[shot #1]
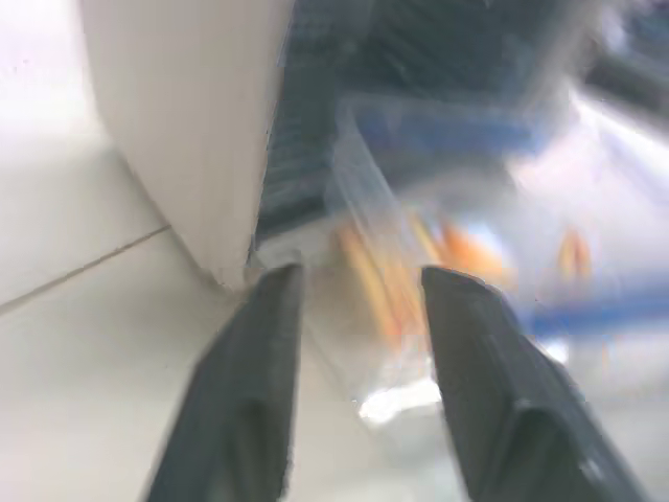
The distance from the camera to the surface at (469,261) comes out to 0.199 metres.
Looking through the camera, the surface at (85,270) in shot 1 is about 0.221 metres away.
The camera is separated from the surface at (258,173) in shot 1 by 0.130 metres.
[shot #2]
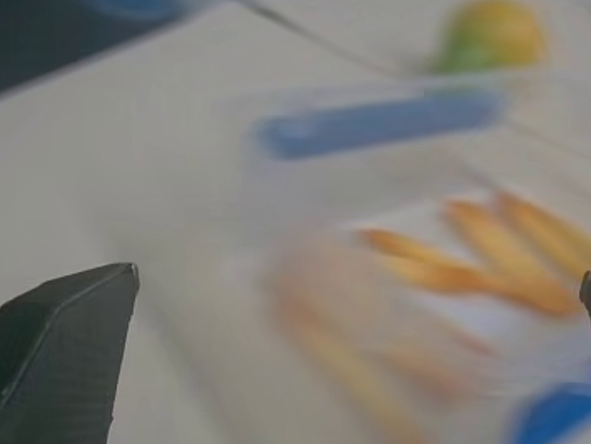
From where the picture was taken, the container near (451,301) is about 0.232 metres away.
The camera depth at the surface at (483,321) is 0.226 metres.
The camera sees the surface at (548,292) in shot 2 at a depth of 0.243 metres.
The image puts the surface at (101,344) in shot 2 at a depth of 0.086 metres.
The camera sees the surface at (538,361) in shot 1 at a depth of 0.062 metres.
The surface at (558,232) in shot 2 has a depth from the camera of 0.272 metres.
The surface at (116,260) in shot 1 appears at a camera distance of 0.227 metres.
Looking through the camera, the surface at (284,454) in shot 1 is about 0.067 metres away.
